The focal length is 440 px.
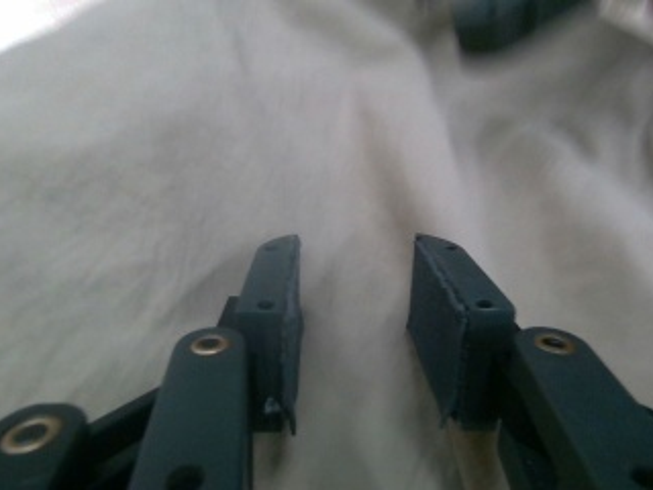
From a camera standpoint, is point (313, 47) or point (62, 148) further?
point (313, 47)

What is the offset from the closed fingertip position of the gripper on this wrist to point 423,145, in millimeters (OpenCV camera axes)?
(23, -38, 22)

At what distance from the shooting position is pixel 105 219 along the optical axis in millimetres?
98

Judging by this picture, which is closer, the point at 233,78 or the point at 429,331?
the point at 429,331

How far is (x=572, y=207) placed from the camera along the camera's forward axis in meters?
0.14

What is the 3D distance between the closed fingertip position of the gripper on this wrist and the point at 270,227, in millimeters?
24

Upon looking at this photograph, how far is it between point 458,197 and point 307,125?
0.05 m

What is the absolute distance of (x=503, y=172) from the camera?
0.15 m

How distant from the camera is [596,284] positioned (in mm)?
124

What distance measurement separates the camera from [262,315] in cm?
7.4

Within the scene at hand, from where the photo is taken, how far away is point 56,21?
0.480ft

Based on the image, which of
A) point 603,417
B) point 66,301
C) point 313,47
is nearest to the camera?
point 603,417

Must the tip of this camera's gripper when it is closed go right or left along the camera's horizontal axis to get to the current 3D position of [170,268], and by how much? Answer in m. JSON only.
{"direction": "left", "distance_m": 0.041}

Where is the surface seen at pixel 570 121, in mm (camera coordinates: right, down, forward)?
(94, -48, 173)

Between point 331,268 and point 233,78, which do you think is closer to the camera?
point 331,268

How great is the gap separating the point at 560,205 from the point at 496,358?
85 mm

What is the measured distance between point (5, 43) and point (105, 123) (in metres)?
0.05

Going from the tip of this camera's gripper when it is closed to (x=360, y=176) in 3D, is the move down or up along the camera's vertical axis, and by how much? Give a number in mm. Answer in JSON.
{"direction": "up", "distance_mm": 27}

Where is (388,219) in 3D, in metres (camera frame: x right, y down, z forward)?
(0.017, -0.007, 0.121)

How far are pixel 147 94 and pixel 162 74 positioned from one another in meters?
0.01

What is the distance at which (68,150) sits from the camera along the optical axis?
104 mm

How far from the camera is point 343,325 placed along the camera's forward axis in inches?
3.93

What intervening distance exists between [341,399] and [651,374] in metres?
0.08

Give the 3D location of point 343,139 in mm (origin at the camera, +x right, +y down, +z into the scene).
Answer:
(5, -33, 138)

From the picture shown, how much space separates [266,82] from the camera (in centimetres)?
14.9

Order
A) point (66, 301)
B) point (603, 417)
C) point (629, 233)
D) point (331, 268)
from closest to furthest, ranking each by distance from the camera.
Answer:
point (603, 417), point (66, 301), point (331, 268), point (629, 233)

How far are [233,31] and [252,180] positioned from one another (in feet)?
0.24
